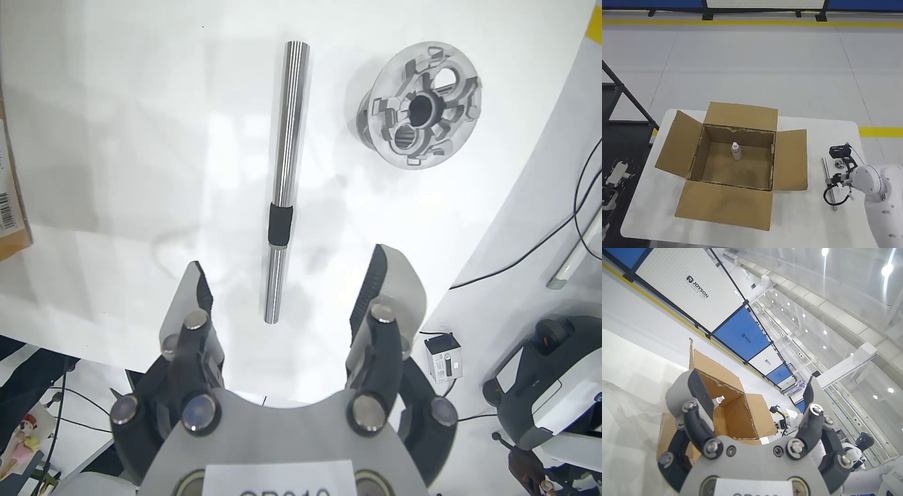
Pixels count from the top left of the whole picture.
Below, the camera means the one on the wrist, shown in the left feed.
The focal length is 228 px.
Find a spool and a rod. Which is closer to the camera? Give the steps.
Spool: at (420, 123), depth ≈ 11.5 cm
Rod: at (285, 183), depth ≈ 17.4 cm
Comparison: 11.5 < 17.4
Closer: spool
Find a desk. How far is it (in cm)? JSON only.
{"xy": [117, 117], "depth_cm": 16.6}
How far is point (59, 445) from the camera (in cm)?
140.3
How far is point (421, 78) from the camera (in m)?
0.105
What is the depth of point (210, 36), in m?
0.142
